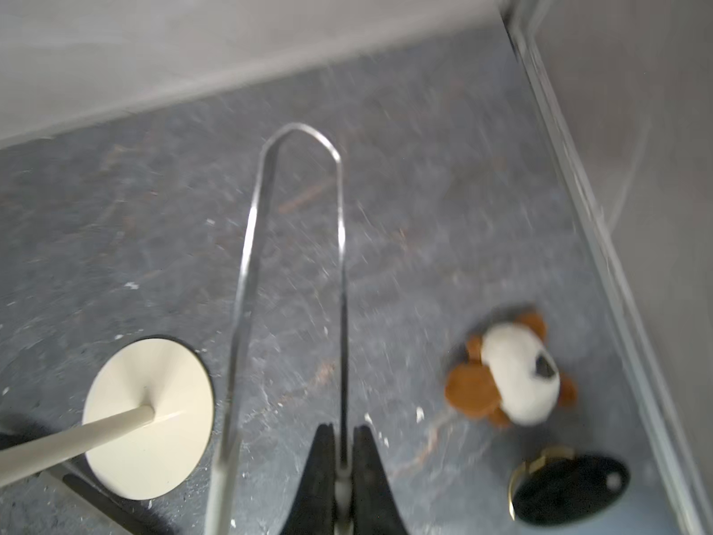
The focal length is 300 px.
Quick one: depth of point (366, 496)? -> The depth is 6.4 centimeters.
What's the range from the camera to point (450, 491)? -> Roughly 26.7 centimeters.
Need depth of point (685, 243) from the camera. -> I'd estimate 26.6 centimeters.
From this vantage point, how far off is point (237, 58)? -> The camera is 36.3 centimeters from point (237, 58).
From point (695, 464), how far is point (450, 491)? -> Approximately 20.3 centimeters.
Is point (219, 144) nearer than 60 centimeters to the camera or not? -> yes
